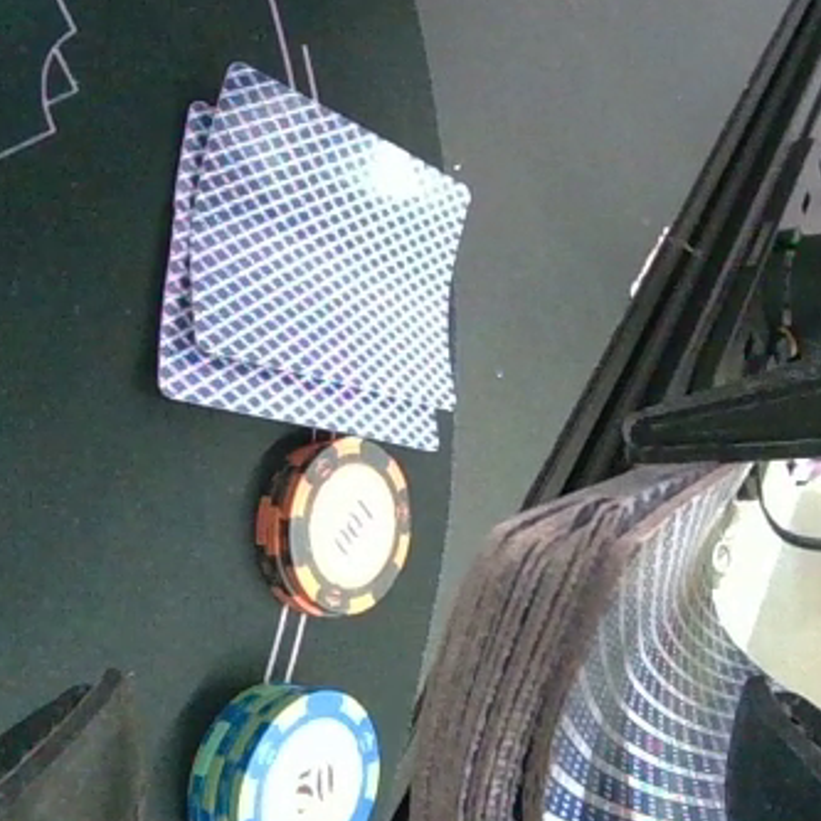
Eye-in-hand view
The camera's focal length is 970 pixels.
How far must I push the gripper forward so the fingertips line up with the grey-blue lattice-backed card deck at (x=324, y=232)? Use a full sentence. Only counting the approach direction, the grey-blue lattice-backed card deck at (x=324, y=232) is forward of the fingertip plane by 14.5 cm.
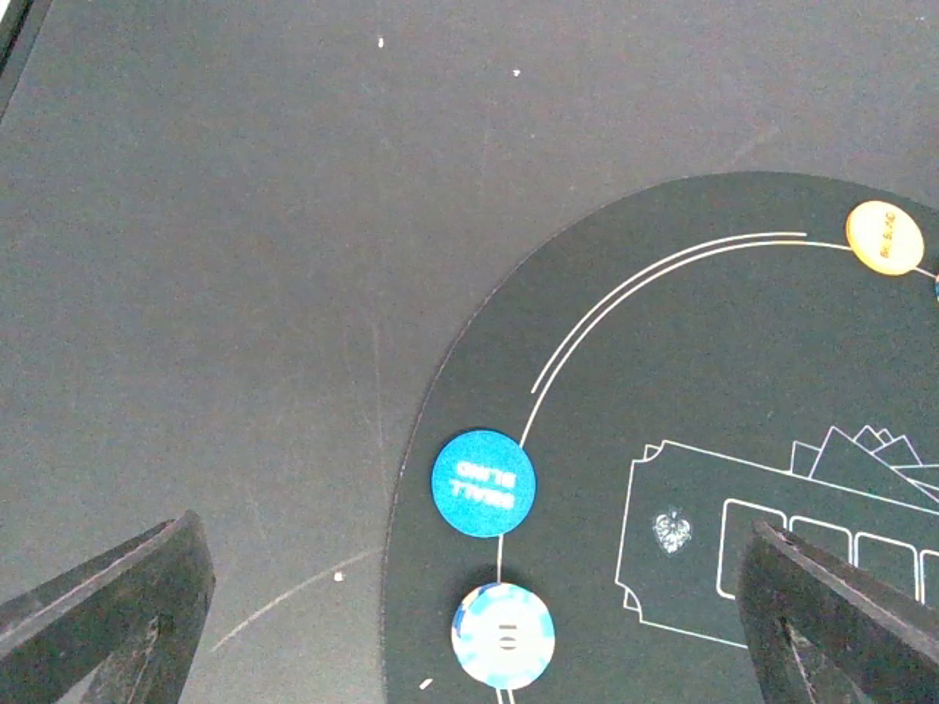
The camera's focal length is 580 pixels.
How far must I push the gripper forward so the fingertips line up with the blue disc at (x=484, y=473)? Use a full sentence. Only counting the approach direction, the blue disc at (x=484, y=473) is forward of the fingertip plane by 14.6 cm.
